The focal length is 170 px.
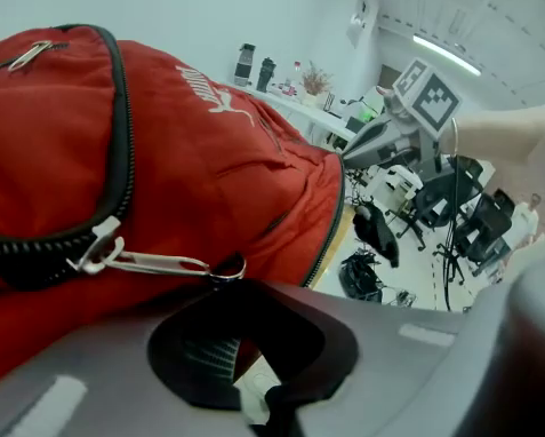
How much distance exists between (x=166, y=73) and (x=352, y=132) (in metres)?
0.89

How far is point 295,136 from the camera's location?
312 millimetres

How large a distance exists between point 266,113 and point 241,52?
0.79m

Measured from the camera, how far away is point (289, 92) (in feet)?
2.64

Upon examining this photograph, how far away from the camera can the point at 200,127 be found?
0.10m

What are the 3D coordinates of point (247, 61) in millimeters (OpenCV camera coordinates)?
(-100, -845, 705)

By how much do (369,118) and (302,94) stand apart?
993mm

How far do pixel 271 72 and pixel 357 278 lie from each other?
150.2cm

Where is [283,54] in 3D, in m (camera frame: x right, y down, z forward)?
(0.149, -1.261, 1.015)

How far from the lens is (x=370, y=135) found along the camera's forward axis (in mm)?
263

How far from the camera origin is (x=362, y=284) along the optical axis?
4.174ft

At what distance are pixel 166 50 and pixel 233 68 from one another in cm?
45.0

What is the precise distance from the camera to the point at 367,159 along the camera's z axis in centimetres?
24.3

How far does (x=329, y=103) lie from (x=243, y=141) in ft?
6.44

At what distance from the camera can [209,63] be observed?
69.0 centimetres

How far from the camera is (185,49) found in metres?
0.54

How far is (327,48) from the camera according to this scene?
1.16 metres

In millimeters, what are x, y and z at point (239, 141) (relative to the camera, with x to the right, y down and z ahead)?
(-23, -55, 114)
